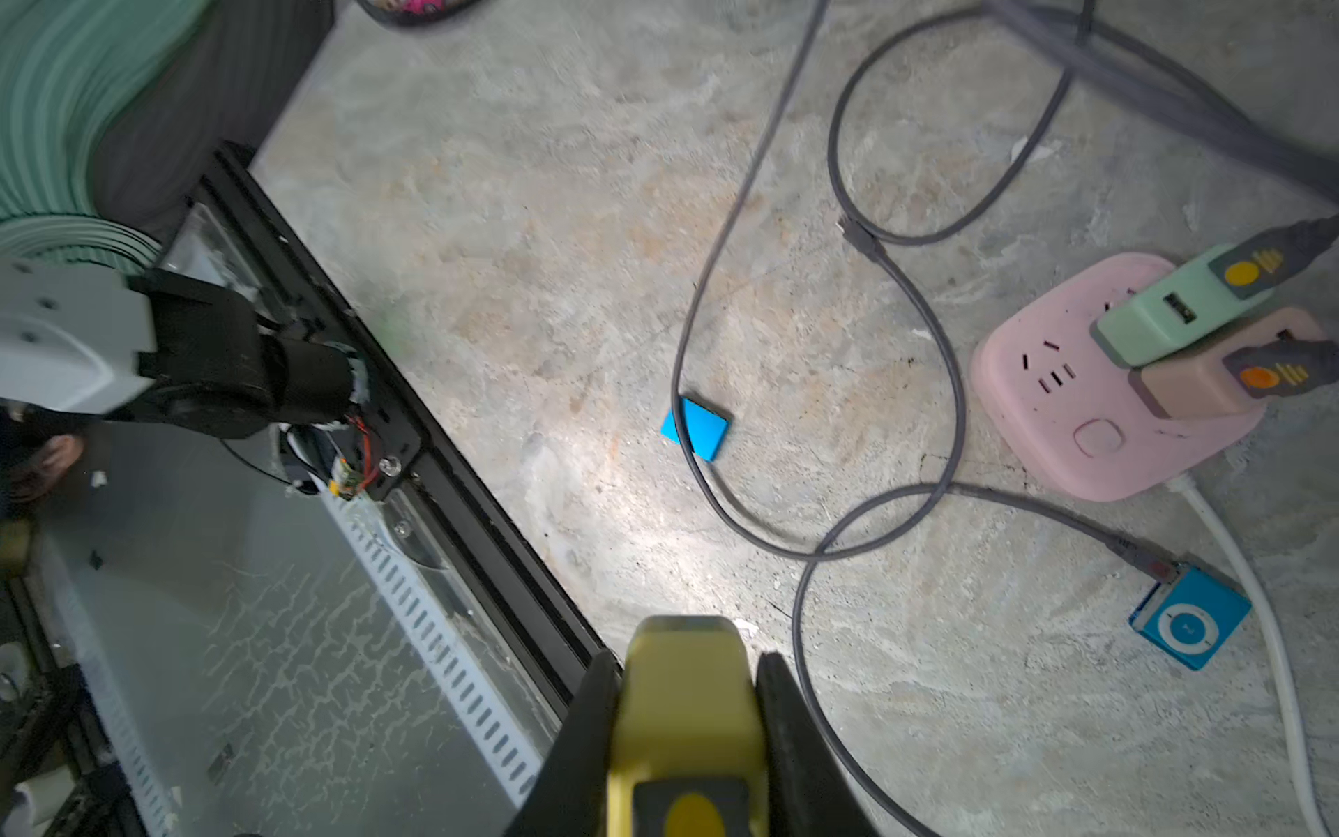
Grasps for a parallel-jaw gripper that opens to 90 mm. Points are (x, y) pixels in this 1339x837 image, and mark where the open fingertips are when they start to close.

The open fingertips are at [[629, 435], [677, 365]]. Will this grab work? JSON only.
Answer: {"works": false, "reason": "slips"}

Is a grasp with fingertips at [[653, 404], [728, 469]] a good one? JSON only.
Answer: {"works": true}

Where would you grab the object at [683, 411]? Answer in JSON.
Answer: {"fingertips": [[666, 464], [712, 390]]}

